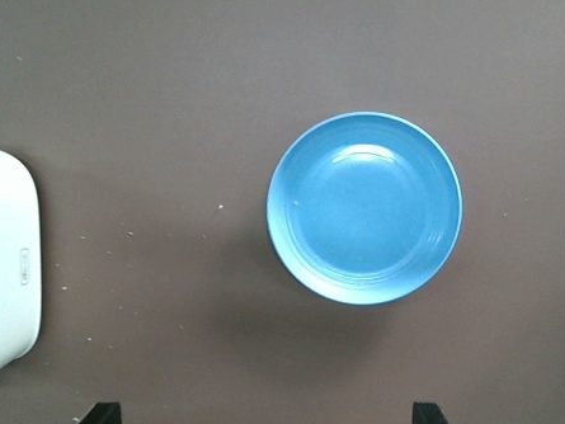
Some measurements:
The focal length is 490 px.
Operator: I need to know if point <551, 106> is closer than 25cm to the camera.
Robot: No.
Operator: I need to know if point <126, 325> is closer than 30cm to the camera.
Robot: No.
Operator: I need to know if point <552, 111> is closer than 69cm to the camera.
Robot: Yes.
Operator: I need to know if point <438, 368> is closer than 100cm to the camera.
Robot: Yes.
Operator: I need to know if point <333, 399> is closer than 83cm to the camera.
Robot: Yes.
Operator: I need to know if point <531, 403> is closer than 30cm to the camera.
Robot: No.
